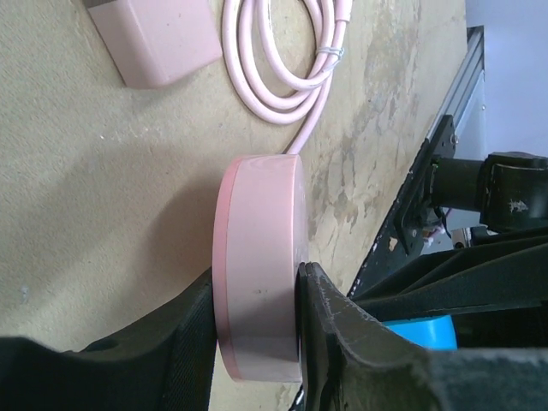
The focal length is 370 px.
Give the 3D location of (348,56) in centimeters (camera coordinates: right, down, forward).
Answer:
(5.8, -11.7, 28.8)

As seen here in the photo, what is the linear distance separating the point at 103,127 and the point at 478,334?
0.168 metres

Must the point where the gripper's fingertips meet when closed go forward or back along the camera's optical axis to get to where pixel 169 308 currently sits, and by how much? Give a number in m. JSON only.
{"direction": "back", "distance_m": 0.050}

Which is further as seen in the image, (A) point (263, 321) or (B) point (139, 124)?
(B) point (139, 124)

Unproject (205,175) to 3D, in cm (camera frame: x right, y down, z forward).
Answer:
(-3.6, -1.6, 19.6)

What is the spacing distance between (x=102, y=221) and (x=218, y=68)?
0.314 feet

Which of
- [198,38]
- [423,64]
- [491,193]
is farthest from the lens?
[423,64]

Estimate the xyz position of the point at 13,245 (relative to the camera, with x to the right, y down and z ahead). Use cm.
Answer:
(-9.3, 1.4, 13.3)

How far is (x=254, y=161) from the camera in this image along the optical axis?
145mm

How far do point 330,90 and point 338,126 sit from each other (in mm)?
31

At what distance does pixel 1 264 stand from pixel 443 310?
0.160m

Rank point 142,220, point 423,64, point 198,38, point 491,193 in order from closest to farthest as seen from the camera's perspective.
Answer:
point 198,38
point 142,220
point 491,193
point 423,64

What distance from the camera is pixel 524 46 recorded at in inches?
22.00

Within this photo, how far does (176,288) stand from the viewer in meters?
0.193

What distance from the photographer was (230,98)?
201 millimetres

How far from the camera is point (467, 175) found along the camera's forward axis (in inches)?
16.60

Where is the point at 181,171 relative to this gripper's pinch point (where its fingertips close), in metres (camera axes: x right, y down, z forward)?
(-0.042, -0.042, 0.036)

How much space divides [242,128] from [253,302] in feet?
0.393

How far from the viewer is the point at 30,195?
135mm

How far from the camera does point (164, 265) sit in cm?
18.5

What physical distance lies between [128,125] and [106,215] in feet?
0.130

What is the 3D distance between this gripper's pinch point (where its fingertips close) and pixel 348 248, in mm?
209

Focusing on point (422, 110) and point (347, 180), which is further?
point (422, 110)

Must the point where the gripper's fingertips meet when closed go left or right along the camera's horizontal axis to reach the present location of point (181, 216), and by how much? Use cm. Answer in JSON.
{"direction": "left", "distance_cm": 4.3}

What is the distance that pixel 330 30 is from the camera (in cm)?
24.2

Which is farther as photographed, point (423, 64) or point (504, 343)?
point (423, 64)

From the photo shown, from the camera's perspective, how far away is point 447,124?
48.9 cm
